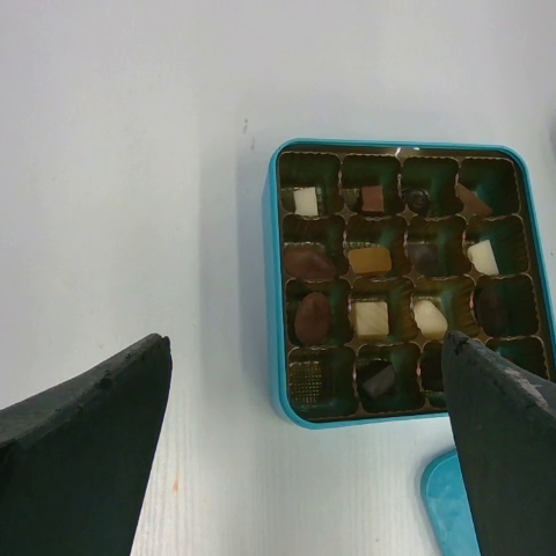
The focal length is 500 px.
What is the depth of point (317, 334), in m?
0.330
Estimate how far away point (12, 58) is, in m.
0.365
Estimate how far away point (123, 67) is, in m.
0.378
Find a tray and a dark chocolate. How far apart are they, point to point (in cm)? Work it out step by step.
Tray: at (322, 399), depth ≈ 31.9 cm
Dark chocolate: at (312, 323), depth ≈ 33.1 cm
Gap across the image ≈ 4.8 cm
Depth gap = 33.1 - 31.9 = 1.2 cm
Total distance = √(gap across the image² + depth gap²) = √(4.8² + 1.2²) = 4.9 cm
